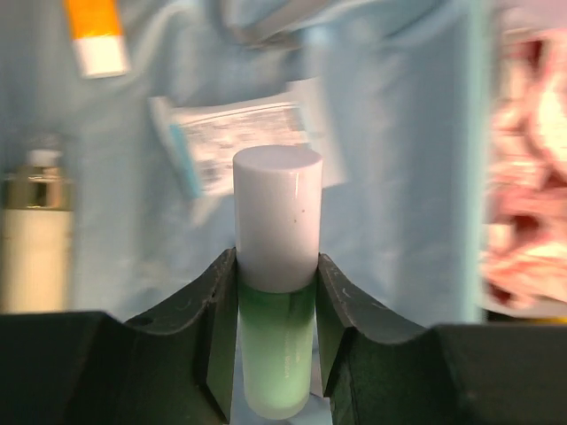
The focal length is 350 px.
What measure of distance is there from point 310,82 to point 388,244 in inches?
8.04

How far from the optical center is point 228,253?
13.7 centimetres

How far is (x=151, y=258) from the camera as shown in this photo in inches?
11.63

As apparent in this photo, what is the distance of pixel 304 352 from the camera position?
140mm

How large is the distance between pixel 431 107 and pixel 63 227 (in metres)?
0.367

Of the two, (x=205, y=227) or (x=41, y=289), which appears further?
(x=205, y=227)

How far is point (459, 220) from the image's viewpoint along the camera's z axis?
1.140ft

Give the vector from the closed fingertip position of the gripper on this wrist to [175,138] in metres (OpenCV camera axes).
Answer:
(-0.083, -0.079, 0.118)

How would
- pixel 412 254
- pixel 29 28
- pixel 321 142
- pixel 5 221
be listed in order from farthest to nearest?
pixel 412 254 > pixel 321 142 > pixel 29 28 > pixel 5 221

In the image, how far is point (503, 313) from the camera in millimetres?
379

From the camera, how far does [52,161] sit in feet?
0.851

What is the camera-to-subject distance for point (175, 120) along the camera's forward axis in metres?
0.267

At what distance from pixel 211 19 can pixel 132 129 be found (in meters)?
0.124

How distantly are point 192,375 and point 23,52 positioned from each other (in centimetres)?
31.2

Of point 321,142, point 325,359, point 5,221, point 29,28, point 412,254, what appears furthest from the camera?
point 412,254

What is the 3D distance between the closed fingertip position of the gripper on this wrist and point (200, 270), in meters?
0.180

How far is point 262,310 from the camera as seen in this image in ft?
0.415

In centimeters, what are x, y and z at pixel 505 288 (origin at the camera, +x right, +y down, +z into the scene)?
(23.4, 7.7, 36.2)

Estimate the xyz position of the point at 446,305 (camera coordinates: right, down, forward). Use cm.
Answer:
(16.7, 9.2, 35.4)

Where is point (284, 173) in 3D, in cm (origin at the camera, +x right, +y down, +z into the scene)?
(0.0, -1.3, 10.4)

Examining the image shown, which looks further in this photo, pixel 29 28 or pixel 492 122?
pixel 492 122

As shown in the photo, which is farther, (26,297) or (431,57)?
(431,57)

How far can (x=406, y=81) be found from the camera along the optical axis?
1.268ft

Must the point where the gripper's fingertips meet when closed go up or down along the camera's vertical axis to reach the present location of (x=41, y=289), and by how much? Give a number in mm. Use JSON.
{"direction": "down", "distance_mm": 34}

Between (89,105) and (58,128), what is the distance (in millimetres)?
30

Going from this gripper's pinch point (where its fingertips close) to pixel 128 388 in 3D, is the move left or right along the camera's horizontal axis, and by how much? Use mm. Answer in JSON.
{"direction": "left", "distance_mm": 18}

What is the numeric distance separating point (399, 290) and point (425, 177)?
0.136 metres
